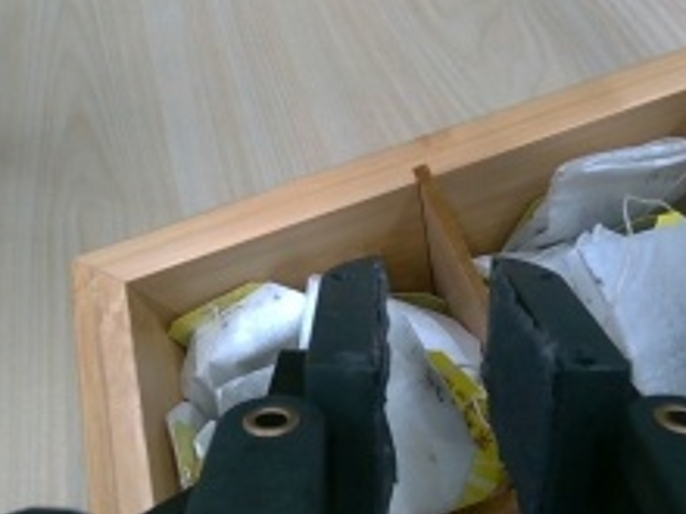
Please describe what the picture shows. The picture shows the dark jaws of a gripper above a divided wooden box that holds white packets resembling tea bags with yellow tags, placed on a light wood-grain surface.
Tell me whether the point at (x=494, y=66) is closer to the camera than the white tea bag at (x=425, y=415). No
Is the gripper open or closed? The gripper is open.
how far apart the white tea bag at (x=425, y=415) and the point at (x=497, y=378)
Reply in plain English. ~19 mm
